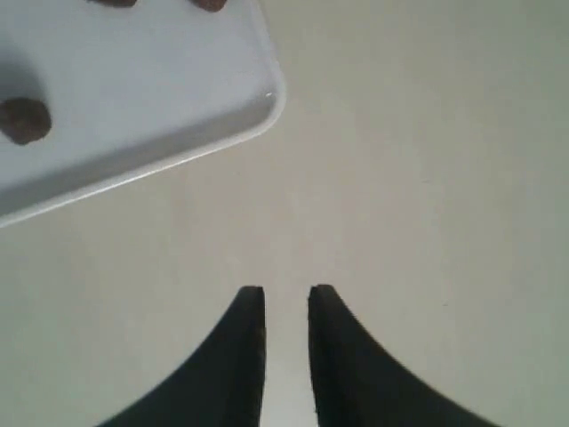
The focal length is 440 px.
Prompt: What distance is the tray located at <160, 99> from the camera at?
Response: 27.1 cm

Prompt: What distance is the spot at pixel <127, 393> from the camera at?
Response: 30.3 cm

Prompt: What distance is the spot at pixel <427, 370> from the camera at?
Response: 37.0 cm

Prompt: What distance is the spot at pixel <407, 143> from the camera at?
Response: 32.3 cm

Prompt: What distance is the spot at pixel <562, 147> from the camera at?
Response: 36.3 cm

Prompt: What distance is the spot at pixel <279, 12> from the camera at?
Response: 28.2 cm

